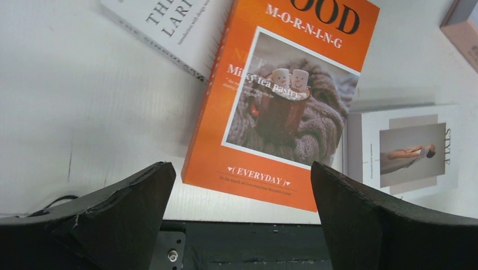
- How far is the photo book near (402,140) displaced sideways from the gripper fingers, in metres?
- Approximately 0.262 m right.
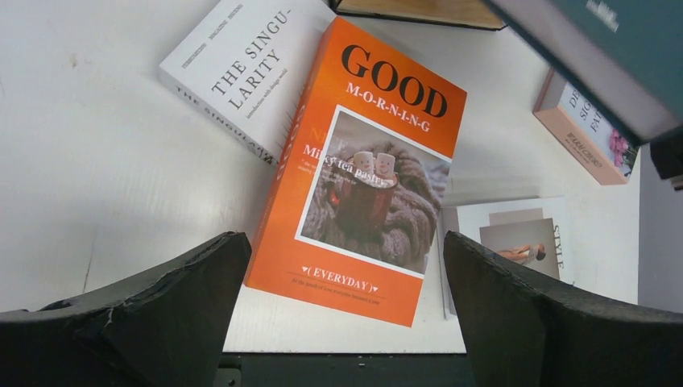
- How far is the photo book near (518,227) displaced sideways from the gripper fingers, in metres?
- Approximately 0.241 m right.
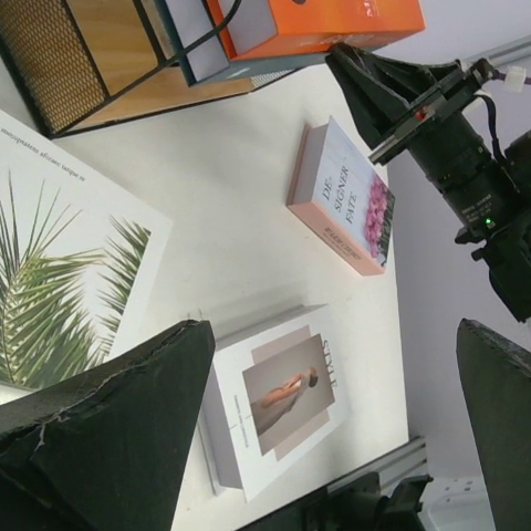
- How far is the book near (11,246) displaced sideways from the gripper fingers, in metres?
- Approximately 0.222 m left.
